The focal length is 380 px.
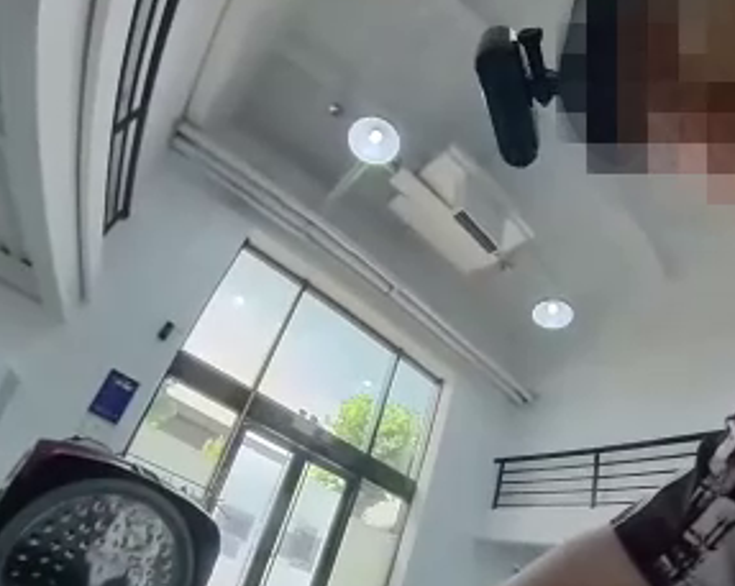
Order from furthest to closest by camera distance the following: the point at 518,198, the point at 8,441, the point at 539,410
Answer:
the point at 539,410 → the point at 518,198 → the point at 8,441

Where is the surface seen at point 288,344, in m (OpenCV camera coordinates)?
(-0.970, 0.601, 4.715)

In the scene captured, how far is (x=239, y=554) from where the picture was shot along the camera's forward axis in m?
3.250

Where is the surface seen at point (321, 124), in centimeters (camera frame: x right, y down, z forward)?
(-52.8, -210.9, 493.9)

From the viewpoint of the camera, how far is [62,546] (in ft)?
0.781

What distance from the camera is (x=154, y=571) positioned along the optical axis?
1.016ft

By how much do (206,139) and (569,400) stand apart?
5.929 metres

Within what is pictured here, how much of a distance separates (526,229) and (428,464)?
324.5 centimetres

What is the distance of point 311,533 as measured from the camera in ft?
12.500

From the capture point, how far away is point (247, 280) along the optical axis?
4752 mm

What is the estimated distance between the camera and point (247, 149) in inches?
200.55

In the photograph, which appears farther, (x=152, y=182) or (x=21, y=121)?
(x=152, y=182)

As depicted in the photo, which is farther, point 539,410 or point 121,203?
point 539,410

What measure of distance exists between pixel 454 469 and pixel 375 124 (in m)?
4.459

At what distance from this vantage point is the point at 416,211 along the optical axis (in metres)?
4.836

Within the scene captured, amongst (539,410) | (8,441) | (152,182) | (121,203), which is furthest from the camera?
(539,410)

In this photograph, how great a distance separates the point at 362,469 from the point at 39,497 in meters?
4.773

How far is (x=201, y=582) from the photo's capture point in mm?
342

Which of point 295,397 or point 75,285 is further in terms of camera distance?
point 295,397

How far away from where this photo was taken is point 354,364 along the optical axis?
17.074 feet

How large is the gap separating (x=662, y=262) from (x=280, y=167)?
508.1 cm

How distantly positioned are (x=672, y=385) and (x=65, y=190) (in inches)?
252.67

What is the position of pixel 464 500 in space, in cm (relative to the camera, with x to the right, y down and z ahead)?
(148.5, 288.1, 497.3)
